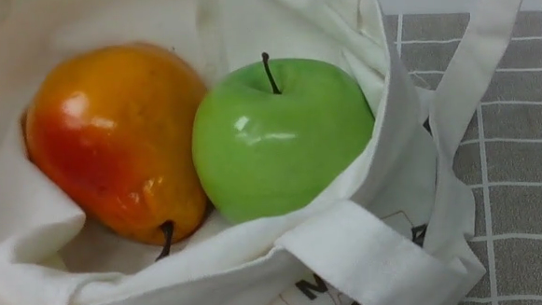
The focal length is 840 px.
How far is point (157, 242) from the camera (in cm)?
38.0
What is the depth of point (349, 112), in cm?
34.8
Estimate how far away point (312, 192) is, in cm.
34.0
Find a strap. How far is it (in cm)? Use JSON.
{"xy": [347, 246], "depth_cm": 26.2}
